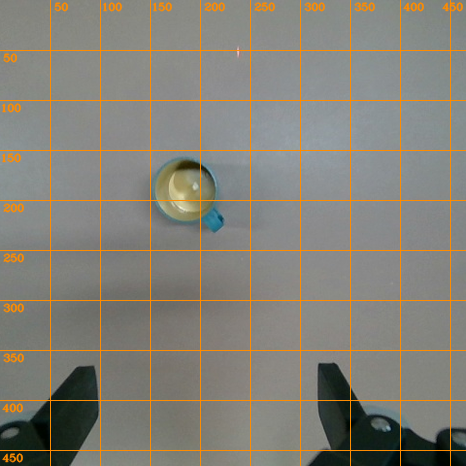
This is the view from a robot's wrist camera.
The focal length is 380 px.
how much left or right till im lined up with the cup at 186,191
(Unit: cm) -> 5.4 to the left
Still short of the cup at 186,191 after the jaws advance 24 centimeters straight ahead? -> Yes.
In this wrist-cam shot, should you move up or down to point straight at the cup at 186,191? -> up
